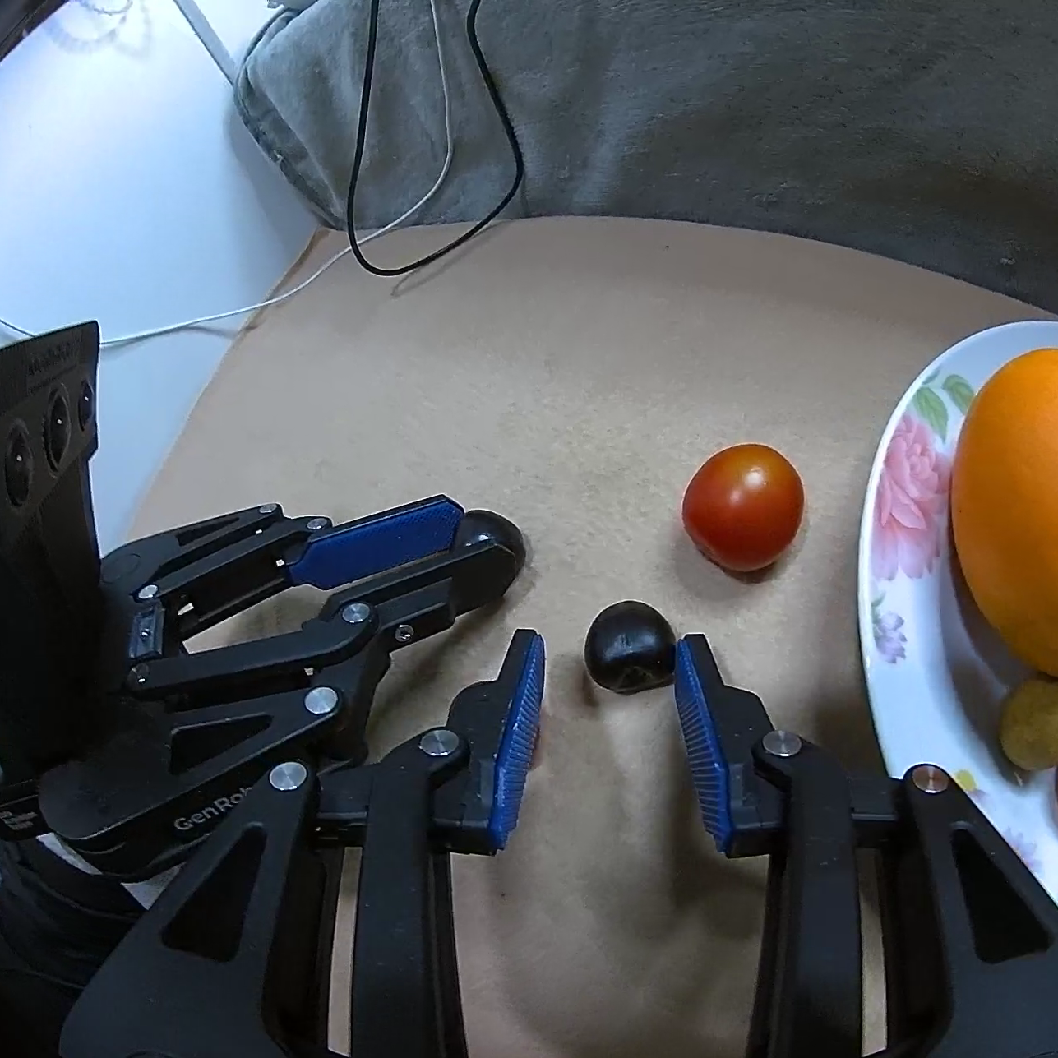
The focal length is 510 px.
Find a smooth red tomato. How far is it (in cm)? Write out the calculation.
Pixel: (744, 502)
Edge pixels: (704, 553), (785, 459)
Size in pixels = √((785 - 704)² + (553 - 459)²) = 124 px
Actual size ≈ 3.1 cm
Depth = focal length · actual size / size in pixels = 510 · 3.1 / 124 = 12.8 cm
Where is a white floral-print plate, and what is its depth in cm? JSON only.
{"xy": [940, 673], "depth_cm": 9.3}
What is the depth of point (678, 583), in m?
0.14
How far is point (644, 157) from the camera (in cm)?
18.6
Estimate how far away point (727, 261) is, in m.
0.19
